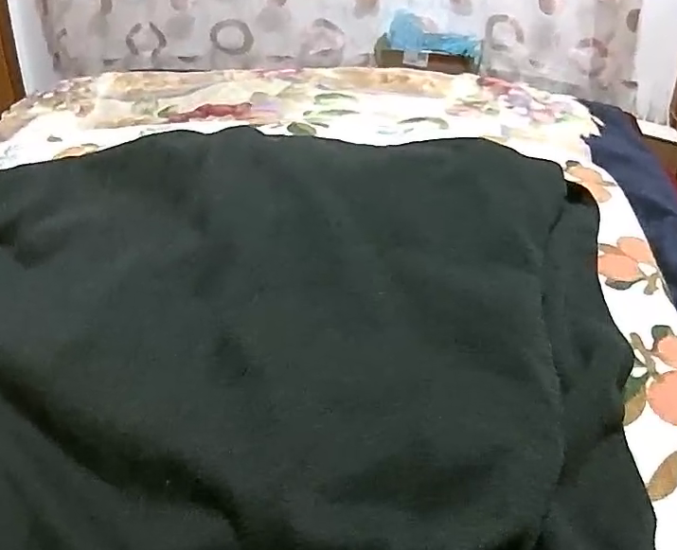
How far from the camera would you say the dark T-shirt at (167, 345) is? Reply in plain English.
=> The camera is 6.8 inches from the dark T-shirt at (167, 345).
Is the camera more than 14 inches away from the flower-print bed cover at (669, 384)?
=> No
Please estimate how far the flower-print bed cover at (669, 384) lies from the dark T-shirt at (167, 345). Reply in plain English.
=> It comes to 6.5 inches.
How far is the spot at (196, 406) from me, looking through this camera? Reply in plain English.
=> It's roughly 6.0 inches from the lens.
